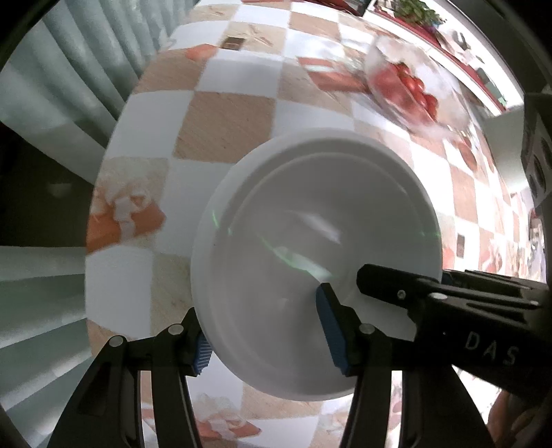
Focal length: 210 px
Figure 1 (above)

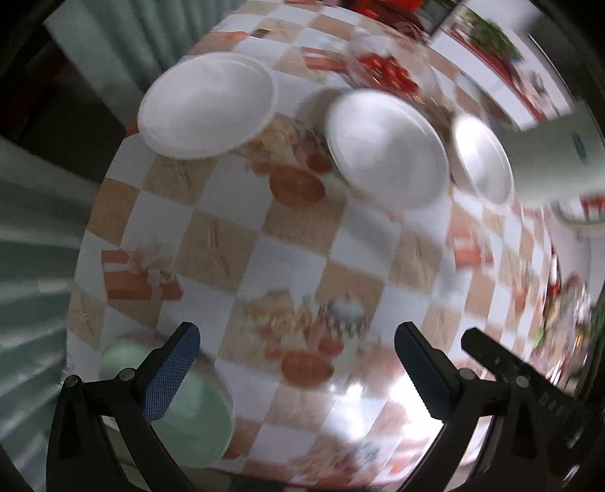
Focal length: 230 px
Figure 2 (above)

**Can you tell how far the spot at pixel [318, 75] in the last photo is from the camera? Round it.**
21 cm

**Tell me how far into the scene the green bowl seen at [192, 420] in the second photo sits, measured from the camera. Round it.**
17 cm

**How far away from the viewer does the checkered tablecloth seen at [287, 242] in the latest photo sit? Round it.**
20 cm

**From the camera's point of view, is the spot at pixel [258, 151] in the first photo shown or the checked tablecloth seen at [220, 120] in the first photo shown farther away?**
the checked tablecloth seen at [220, 120] in the first photo shown

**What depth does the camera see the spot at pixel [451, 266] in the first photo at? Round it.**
16 cm

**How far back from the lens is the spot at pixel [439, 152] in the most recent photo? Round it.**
21 cm

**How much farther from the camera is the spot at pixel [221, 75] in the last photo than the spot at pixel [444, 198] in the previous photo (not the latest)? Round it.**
3 cm

